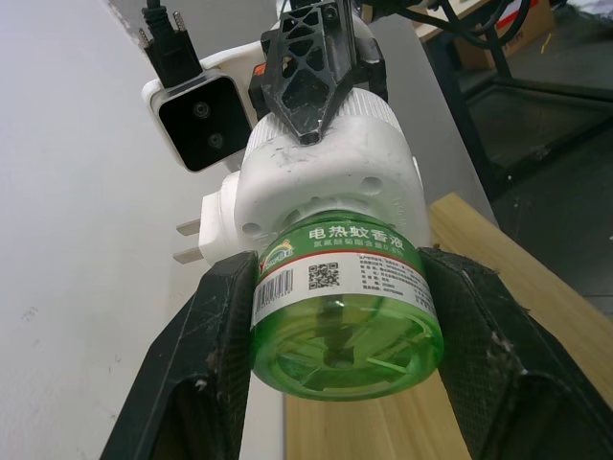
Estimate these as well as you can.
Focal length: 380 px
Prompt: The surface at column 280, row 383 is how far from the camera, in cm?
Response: The camera is 8.2 cm from the surface at column 280, row 383.

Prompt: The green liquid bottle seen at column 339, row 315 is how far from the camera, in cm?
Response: The camera is 6.9 cm from the green liquid bottle seen at column 339, row 315.

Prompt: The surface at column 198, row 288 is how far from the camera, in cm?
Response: The camera is 7.5 cm from the surface at column 198, row 288.

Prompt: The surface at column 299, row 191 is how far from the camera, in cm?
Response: The camera is 9.5 cm from the surface at column 299, row 191.

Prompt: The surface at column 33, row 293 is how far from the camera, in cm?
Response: The camera is 22.0 cm from the surface at column 33, row 293.

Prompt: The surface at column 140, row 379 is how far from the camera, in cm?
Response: The camera is 6.0 cm from the surface at column 140, row 379.

